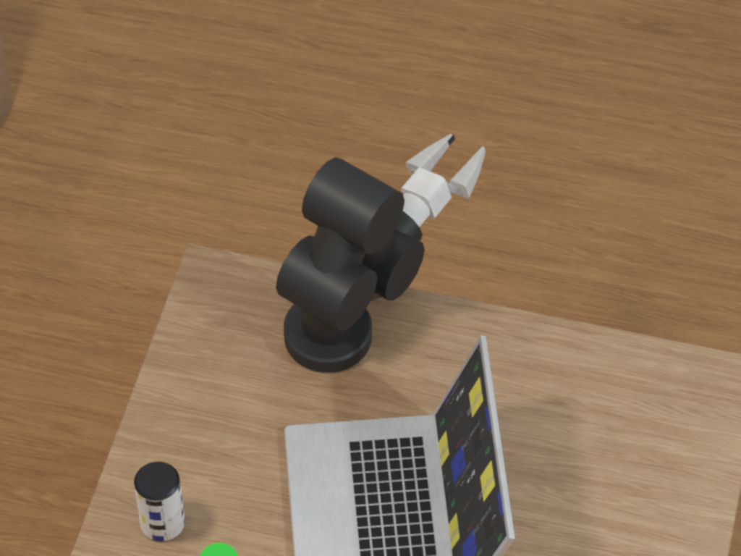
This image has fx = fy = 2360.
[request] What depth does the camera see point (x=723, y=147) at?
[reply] From the look of it, point (x=723, y=147) is 4.72 meters from the camera.
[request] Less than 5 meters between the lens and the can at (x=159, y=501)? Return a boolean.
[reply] true
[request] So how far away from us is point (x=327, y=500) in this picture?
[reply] Point (x=327, y=500) is at a depth of 3.50 meters.
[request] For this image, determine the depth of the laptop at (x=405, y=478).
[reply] From the viewpoint of this photo, the laptop at (x=405, y=478) is 3.52 meters away.
